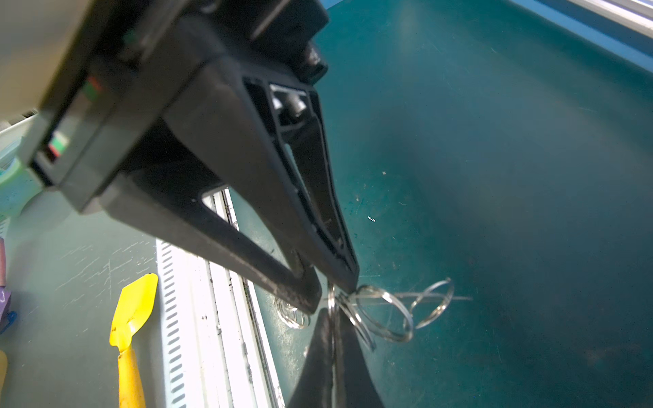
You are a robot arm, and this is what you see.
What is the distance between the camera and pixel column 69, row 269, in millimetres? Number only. 421
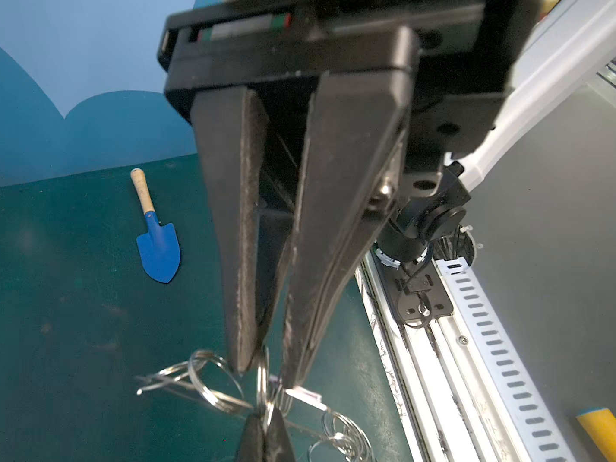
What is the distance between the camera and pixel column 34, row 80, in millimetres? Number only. 412
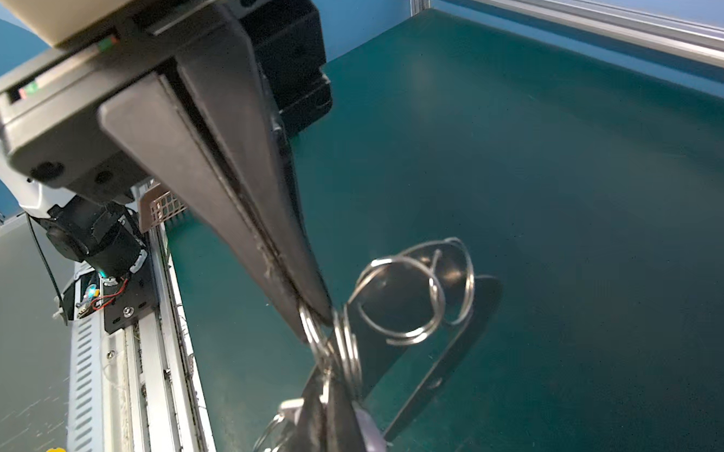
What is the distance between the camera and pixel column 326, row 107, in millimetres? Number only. 149
